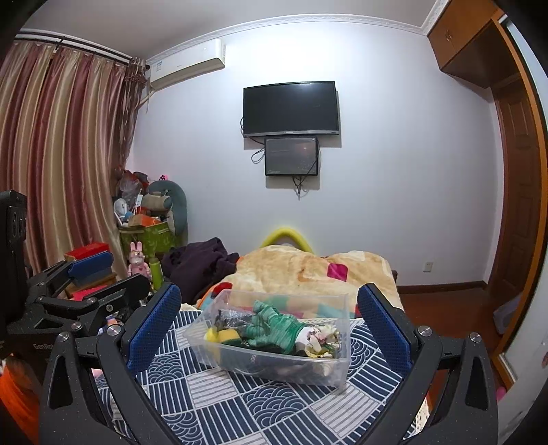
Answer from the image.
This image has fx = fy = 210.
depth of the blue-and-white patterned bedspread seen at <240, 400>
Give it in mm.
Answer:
231 millimetres
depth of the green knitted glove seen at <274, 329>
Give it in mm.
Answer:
271 millimetres
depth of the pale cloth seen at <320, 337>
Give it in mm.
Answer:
273 millimetres
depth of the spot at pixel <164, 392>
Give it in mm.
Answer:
234 millimetres
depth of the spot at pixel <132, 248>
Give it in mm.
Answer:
1027 millimetres
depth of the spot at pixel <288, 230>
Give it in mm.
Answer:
1662 millimetres
